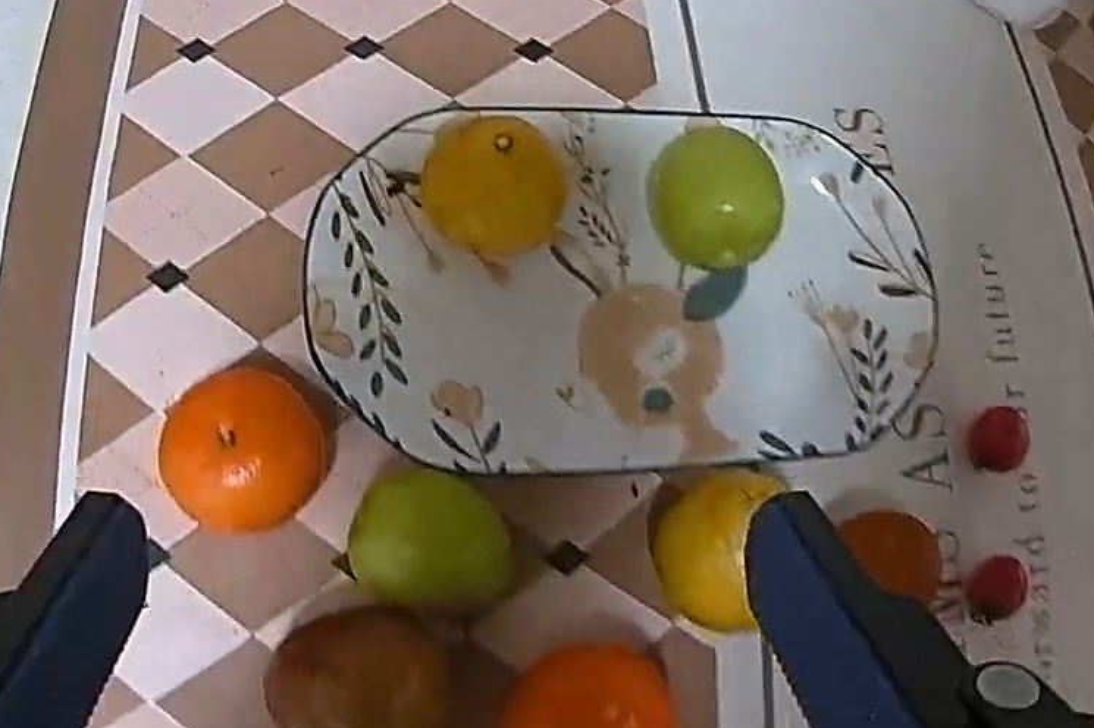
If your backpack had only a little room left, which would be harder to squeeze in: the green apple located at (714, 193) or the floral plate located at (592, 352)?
the floral plate

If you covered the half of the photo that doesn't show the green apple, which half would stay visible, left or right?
right

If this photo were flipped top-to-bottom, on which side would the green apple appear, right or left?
right

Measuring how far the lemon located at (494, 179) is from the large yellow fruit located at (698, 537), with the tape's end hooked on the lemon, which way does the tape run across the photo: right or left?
right

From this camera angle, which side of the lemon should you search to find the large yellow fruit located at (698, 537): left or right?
right

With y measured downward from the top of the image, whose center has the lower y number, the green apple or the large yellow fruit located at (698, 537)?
the green apple

